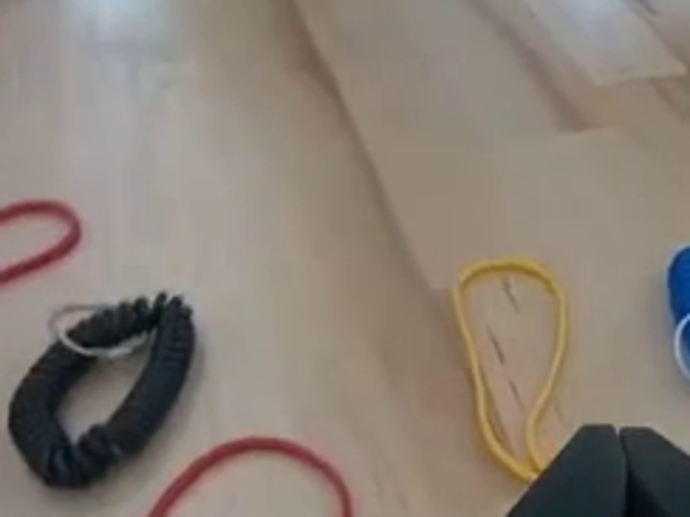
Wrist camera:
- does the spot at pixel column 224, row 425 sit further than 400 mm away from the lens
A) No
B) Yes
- A
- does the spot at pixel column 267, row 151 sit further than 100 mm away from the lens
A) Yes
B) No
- A
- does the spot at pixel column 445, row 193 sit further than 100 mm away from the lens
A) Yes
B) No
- A
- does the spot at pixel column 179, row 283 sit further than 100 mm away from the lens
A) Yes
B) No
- A
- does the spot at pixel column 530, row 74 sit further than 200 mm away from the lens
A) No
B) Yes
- B
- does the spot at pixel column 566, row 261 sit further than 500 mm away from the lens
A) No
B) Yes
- A
